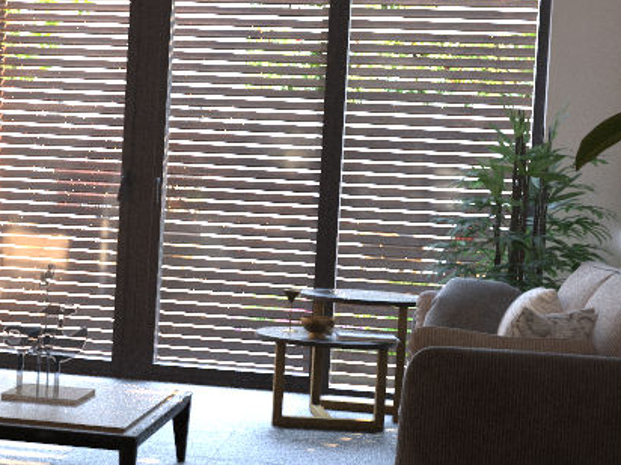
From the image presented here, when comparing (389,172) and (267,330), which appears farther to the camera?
(389,172)

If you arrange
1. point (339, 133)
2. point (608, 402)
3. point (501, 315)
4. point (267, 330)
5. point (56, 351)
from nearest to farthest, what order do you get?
point (608, 402)
point (56, 351)
point (501, 315)
point (267, 330)
point (339, 133)

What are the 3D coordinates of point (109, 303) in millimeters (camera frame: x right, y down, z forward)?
(-1212, 428, 7983)

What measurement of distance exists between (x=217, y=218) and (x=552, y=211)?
1.90 metres

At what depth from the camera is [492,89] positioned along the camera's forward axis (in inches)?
306

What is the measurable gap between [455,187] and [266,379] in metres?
1.56

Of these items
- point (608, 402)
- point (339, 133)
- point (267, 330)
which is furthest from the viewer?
point (339, 133)

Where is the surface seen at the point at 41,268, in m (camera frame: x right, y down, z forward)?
(-1.64, 0.22, 8.02)

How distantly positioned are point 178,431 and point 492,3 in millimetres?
3434

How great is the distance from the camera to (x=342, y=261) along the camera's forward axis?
7.86 metres

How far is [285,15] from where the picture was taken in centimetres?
786

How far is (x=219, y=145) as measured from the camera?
25.9 ft

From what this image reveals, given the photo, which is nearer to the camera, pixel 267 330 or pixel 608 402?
pixel 608 402

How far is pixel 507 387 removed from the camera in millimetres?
4266

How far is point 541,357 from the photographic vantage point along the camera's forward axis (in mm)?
4290

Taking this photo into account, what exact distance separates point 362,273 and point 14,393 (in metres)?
3.20

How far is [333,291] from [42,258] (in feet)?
6.12

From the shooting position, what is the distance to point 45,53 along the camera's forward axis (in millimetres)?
7987

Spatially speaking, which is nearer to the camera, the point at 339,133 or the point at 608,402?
the point at 608,402

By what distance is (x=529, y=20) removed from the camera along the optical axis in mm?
7738

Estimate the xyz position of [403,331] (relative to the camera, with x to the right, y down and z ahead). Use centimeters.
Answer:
(47, 51, 697)

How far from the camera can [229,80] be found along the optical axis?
7891 mm

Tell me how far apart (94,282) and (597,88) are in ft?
10.2
